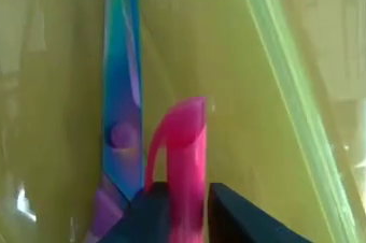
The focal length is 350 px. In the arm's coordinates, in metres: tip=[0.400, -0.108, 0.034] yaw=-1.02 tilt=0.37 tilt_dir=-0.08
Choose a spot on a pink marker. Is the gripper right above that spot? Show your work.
Pink marker: pixel (180, 158)
Going straight down, the gripper lands at: (187, 196)
Gap right in the picture ≈ -0.004 m
Gap up in the picture ≈ 0.013 m
Picture right, in the arm's axes = (cos(yaw), sin(yaw)) = (cos(-1.02), sin(-1.02)) = (0.523, -0.852)
Picture up, in the arm's axes = (-sin(yaw), cos(yaw)) = (0.852, 0.523)
Move = gap right * picture right + gap up * picture up = -0.004 * (0.523, -0.852) + 0.013 * (0.852, 0.523) = (0.009, 0.010) m
Target = tip + move = (0.400, -0.108) + (0.009, 0.010) = (0.409, -0.098) m
Distance to move = sqrt(0.009^2 + 0.010^2) = 0.013 m
Lined up (within 0.02 m)? 0.013 < 0.02, so yes
